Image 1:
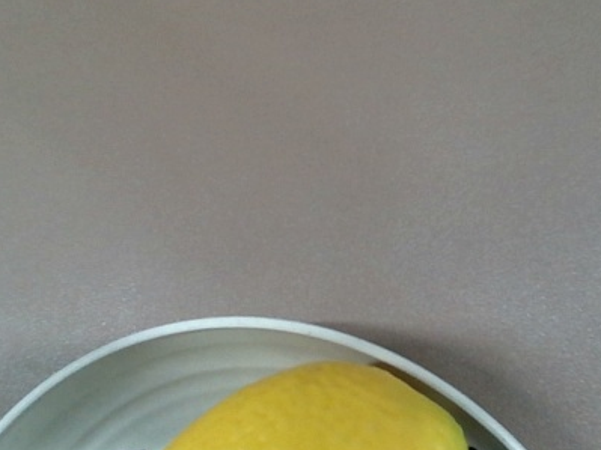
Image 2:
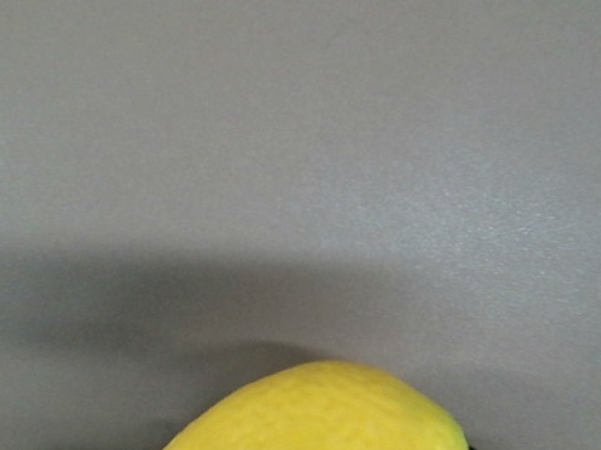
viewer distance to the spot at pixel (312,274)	18.1 centimeters.
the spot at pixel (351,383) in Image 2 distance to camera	13.7 centimeters.
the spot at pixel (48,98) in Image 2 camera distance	19.2 centimeters.
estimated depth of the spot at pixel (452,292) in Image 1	16.7 centimeters.
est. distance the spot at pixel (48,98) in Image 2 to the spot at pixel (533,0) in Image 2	15.7 centimeters.
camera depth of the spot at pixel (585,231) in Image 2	17.5 centimeters.
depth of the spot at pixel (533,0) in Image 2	18.2 centimeters.
